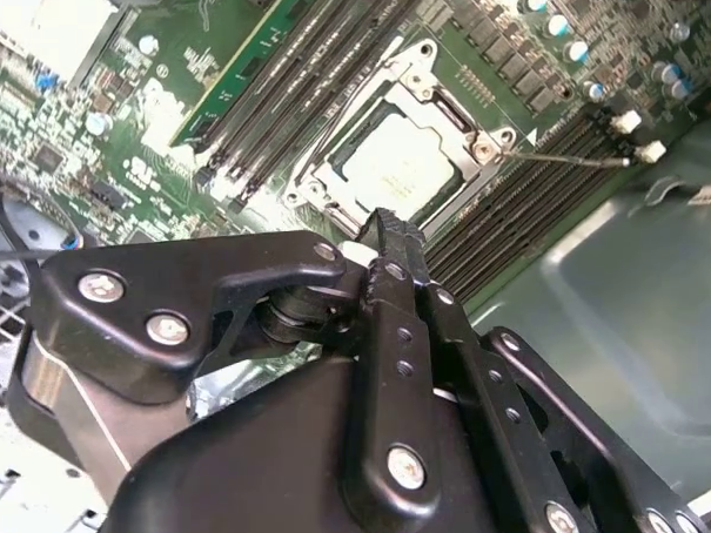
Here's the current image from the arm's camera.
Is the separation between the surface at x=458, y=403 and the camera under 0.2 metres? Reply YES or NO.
YES

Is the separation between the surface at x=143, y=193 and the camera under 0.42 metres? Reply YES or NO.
YES

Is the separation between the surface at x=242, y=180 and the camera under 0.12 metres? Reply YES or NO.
NO

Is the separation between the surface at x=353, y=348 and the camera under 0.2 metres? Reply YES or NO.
YES

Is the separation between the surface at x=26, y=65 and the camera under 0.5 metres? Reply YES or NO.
YES

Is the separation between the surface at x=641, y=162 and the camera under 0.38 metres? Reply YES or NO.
YES

